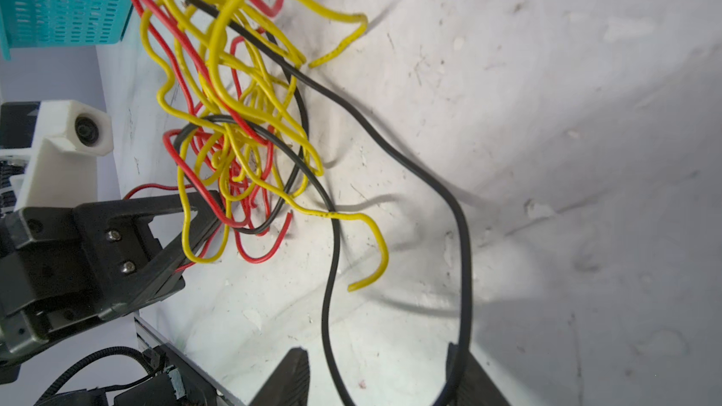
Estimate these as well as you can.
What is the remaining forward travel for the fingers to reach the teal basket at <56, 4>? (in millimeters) approx. 278 millimeters
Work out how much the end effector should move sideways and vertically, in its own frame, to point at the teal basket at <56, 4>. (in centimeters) left 31.3 centimeters, then up 11.8 centimeters
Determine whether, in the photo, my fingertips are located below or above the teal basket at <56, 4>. below
